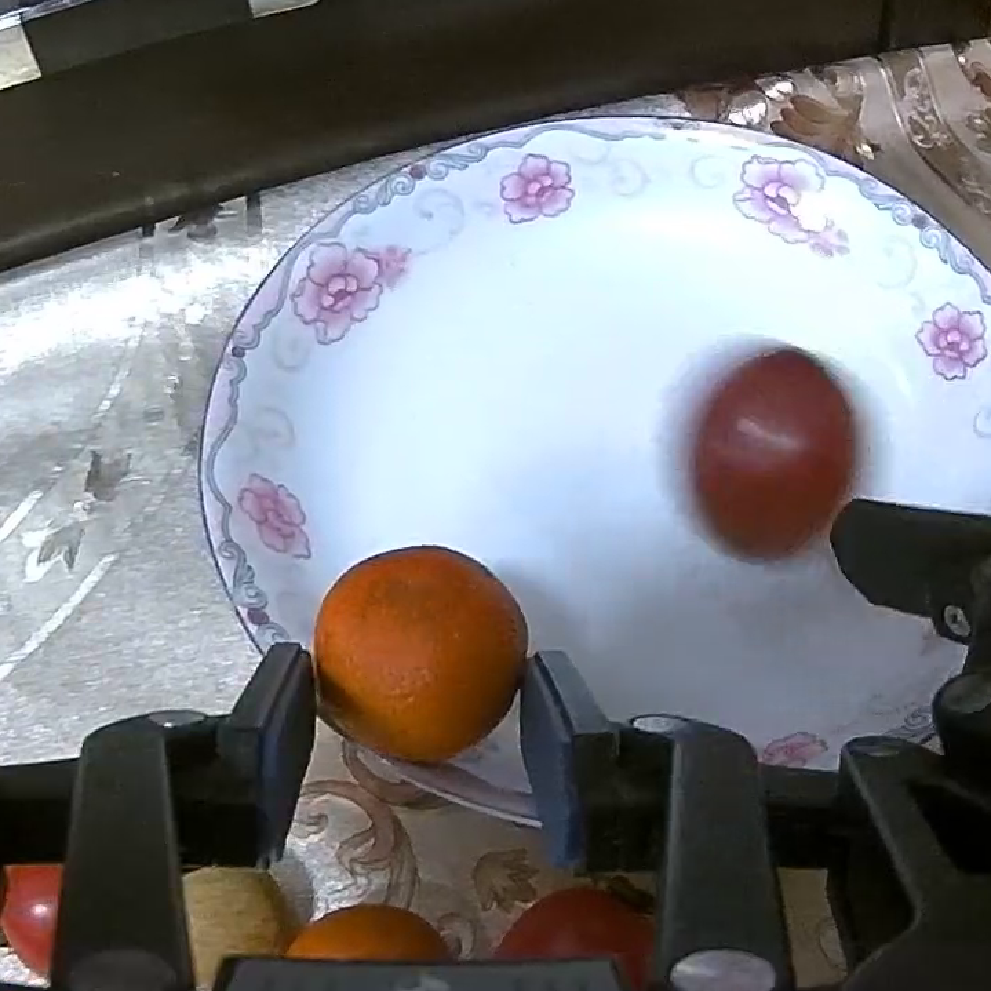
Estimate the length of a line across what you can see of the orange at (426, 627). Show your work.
True size ~ 3.1 cm
Opposite edges: (386, 758), (450, 550)
Apparent size = sqrt((450 - 386)**2 + (758 - 550)**2) = 218 px
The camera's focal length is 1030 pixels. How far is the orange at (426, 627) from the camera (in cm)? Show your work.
Depth = focal length * true size / apparent size = 1030 * 3.1 / 218 = 14.6 cm
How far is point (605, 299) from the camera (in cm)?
24.8
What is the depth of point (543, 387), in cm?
23.6
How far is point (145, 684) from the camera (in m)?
0.21
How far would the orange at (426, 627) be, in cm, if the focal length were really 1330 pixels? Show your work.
Depth = focal length * true size / apparent size = 1330 * 3.1 / 218 = 18.9 cm
